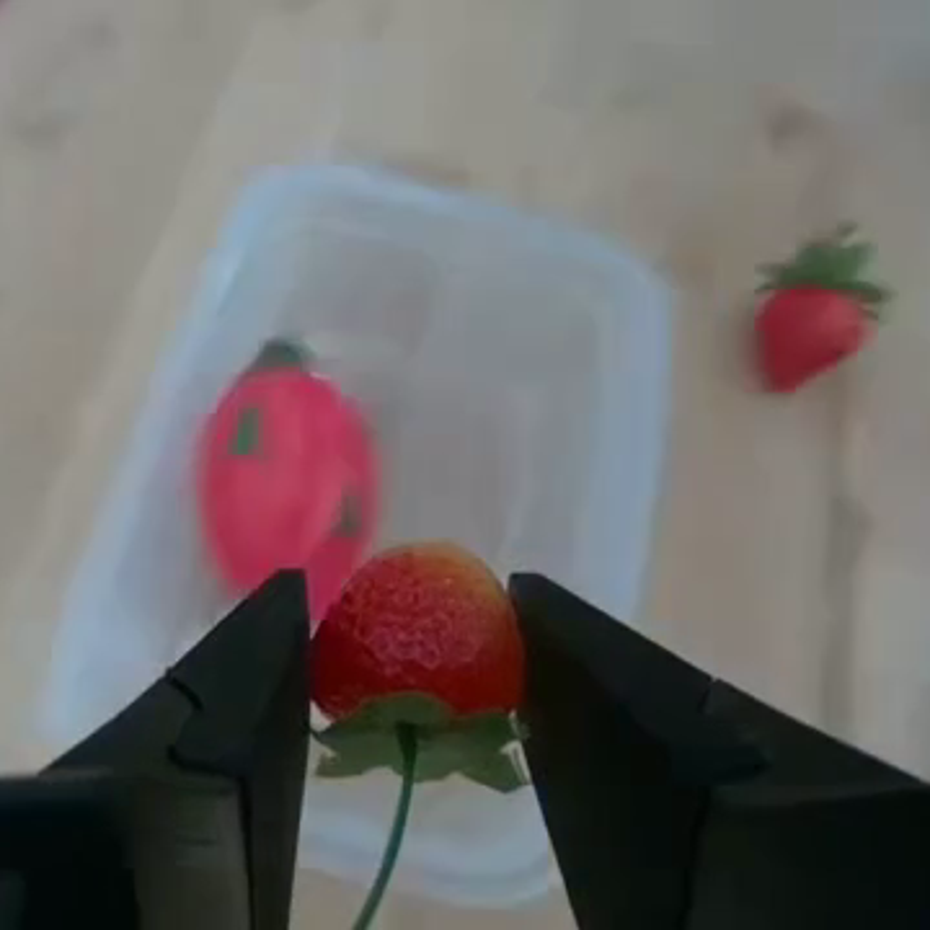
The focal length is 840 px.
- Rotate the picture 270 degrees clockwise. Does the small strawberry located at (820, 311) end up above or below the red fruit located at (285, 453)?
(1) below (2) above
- 2
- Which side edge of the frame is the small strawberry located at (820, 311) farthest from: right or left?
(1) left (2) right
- 1
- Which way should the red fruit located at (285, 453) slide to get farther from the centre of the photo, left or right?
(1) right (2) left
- 2
